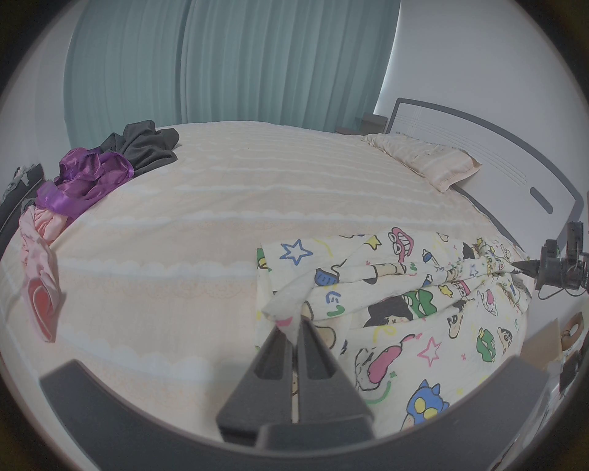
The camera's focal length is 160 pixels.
* **pixel column 431, row 256 range from camera:** 0.151 m
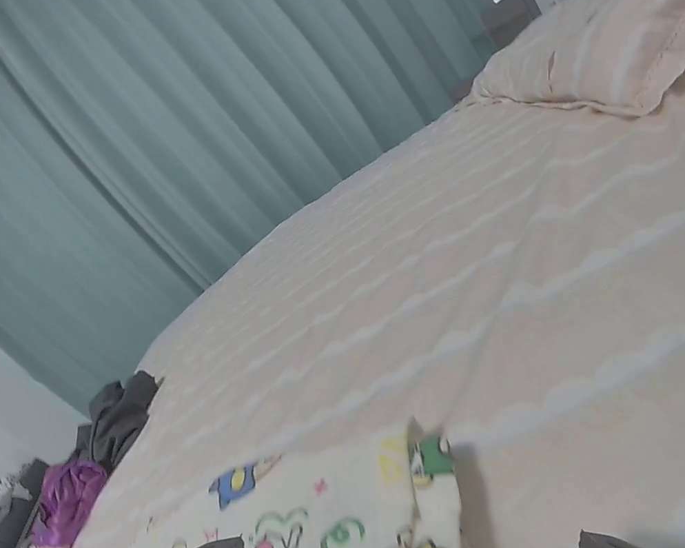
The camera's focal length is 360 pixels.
* **pixel column 592, row 422 range from camera:** 0.118 m
